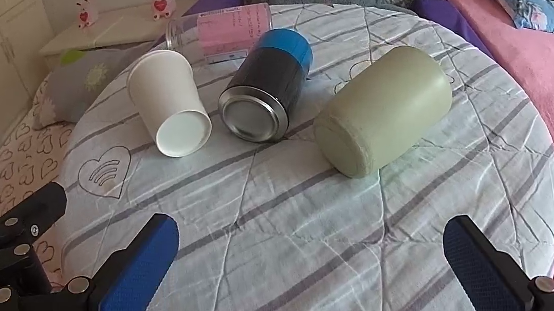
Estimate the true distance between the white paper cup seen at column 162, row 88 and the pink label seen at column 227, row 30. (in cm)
Around 13.8 cm
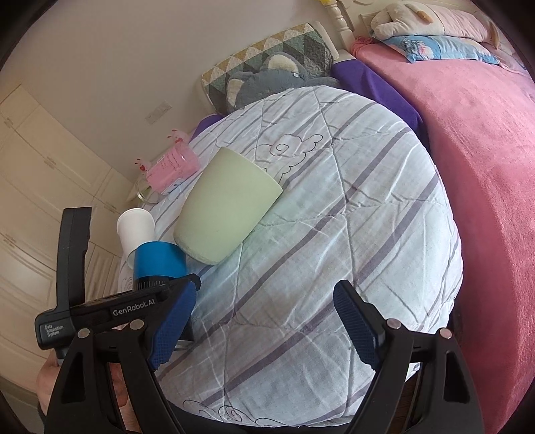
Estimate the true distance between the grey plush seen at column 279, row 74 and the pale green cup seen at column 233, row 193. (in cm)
Around 82.7 cm
